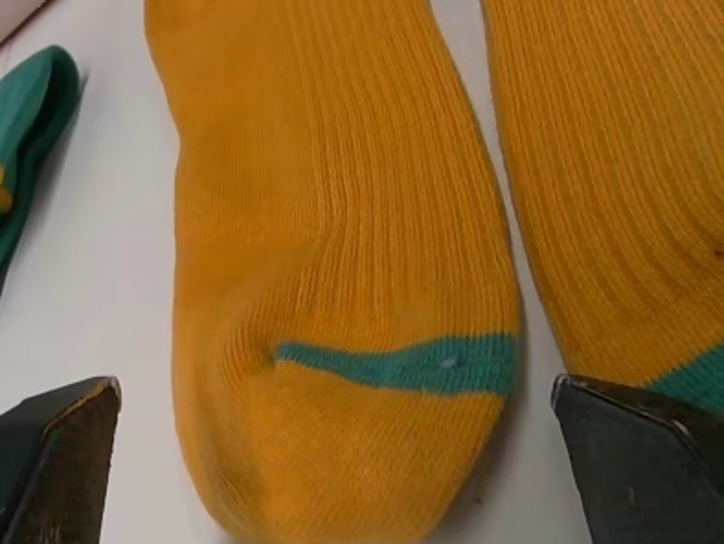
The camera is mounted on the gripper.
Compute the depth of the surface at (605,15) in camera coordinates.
12.8 centimetres

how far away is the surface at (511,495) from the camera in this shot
9.7 centimetres

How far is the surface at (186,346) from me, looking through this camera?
14.3 centimetres

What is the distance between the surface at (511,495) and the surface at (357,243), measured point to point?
5.5 centimetres

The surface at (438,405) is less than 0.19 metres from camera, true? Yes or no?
Yes

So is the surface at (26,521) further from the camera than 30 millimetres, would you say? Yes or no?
Yes

